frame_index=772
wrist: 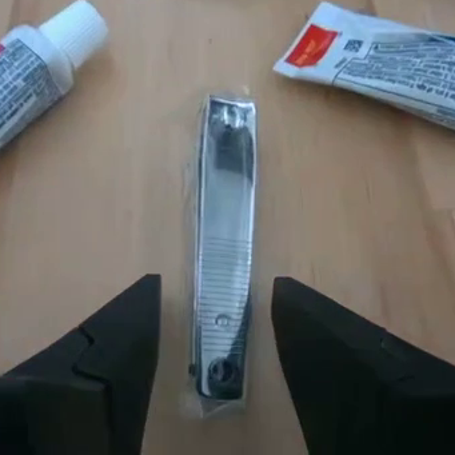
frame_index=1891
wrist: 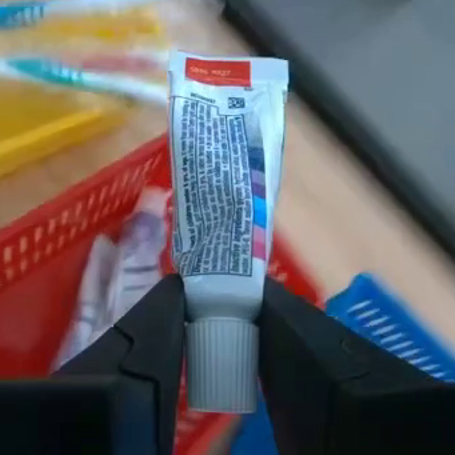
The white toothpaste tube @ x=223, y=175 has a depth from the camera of 100 millimeters.
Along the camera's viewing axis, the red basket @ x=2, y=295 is 201 millimeters out.
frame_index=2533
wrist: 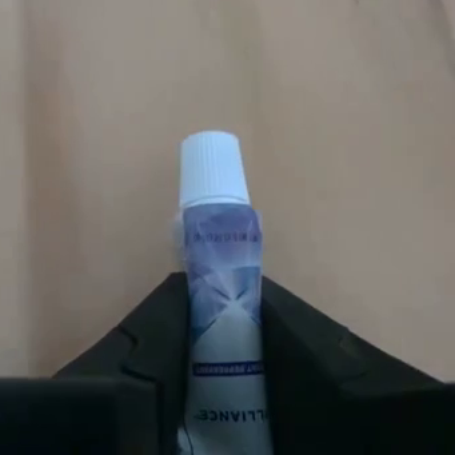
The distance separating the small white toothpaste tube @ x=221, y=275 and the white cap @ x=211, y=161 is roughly 26 millimeters.
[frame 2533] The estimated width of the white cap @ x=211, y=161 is 14 millimeters.
